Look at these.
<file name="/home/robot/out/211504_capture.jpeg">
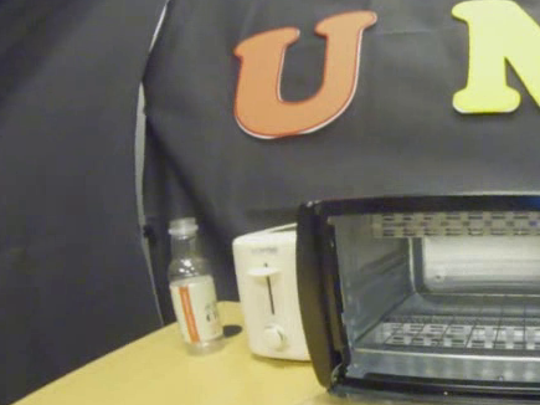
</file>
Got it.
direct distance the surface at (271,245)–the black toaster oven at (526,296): 31cm
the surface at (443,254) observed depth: 46cm
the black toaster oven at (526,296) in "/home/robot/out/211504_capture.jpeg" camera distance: 39cm
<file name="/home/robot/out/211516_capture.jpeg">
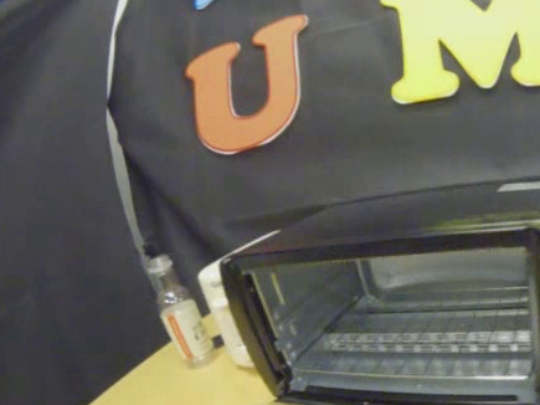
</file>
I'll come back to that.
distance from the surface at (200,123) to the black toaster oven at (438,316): 71cm
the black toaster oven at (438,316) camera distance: 41cm
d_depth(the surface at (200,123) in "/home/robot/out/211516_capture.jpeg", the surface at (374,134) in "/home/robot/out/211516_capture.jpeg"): 23cm
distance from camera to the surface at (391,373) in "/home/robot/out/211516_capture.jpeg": 34cm
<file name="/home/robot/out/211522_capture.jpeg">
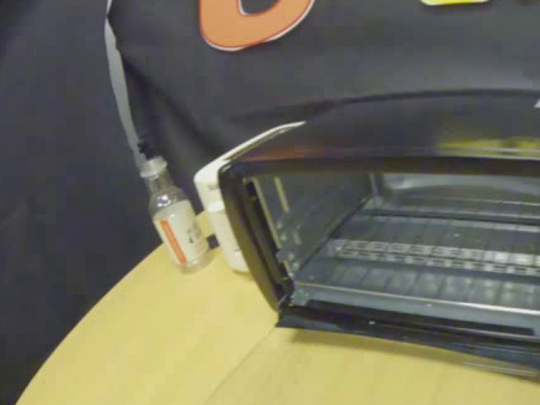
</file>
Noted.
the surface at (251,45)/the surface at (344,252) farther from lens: The surface at (251,45)
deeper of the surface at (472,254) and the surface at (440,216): The surface at (440,216)
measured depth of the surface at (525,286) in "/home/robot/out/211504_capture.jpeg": 39cm
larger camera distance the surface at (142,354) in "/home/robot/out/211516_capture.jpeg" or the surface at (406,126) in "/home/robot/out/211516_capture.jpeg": The surface at (142,354) in "/home/robot/out/211516_capture.jpeg"
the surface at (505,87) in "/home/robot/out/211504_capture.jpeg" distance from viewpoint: 58cm
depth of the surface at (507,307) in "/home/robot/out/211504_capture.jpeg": 37cm
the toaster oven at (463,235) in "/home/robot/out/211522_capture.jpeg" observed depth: 39cm
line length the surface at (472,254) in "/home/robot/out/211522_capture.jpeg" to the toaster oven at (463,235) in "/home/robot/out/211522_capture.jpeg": 4cm
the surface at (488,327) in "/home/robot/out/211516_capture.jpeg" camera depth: 35cm
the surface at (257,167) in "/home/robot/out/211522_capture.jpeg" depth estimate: 33cm
